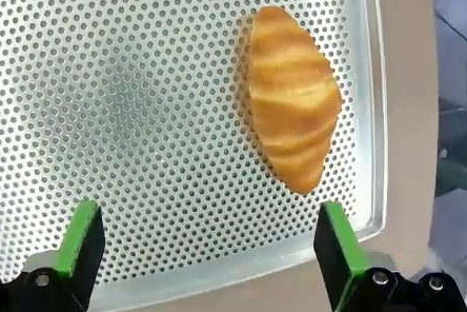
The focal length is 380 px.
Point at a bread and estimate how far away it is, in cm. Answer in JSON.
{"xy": [291, 96], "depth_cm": 24.9}
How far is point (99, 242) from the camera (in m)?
0.124
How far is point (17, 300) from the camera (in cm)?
8.0
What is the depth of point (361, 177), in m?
0.331
